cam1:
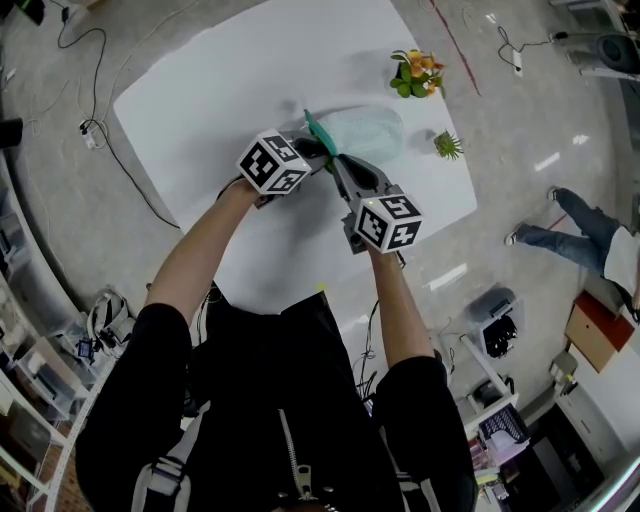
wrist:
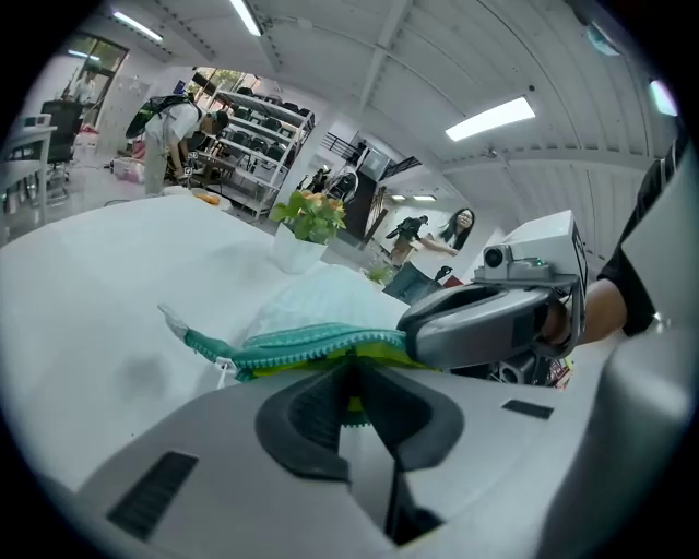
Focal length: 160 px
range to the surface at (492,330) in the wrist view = 7 cm
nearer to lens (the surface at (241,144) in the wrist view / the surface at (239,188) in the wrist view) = the surface at (241,144) in the wrist view
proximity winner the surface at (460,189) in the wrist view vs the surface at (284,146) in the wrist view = the surface at (284,146) in the wrist view
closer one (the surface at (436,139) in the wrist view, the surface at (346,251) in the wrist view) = the surface at (436,139) in the wrist view
